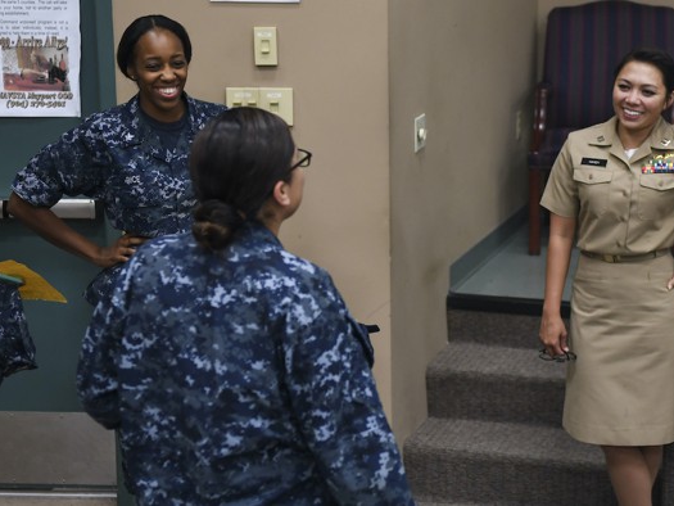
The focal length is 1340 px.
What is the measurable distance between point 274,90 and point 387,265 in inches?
22.9

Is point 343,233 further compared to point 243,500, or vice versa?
point 343,233

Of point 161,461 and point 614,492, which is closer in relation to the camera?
point 161,461

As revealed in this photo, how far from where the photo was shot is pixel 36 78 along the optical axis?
3905mm

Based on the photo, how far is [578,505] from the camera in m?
3.89

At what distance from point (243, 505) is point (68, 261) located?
2.16m

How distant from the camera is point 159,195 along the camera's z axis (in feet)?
10.6

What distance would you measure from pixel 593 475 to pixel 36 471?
1.75m

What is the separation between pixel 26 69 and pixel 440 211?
1352 mm

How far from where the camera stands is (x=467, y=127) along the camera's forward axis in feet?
15.0

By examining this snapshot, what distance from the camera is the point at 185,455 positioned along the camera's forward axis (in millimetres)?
2009

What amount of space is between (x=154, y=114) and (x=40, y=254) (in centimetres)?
94

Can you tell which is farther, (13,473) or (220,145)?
(13,473)

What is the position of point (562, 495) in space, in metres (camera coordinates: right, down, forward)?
(0.66, 0.71, 3.90)

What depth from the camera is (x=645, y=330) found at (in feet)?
10.9

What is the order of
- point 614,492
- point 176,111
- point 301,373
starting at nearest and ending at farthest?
point 301,373, point 176,111, point 614,492

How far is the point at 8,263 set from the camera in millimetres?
2821

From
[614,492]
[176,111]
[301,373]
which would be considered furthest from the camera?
[614,492]

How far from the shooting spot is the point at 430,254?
4.17m

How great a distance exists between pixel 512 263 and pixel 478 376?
824 millimetres

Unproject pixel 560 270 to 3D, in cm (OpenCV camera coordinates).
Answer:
(57, 4, 339)

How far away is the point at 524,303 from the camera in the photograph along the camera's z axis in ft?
14.1

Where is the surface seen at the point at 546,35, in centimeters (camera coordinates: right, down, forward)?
(86, -89, 550)
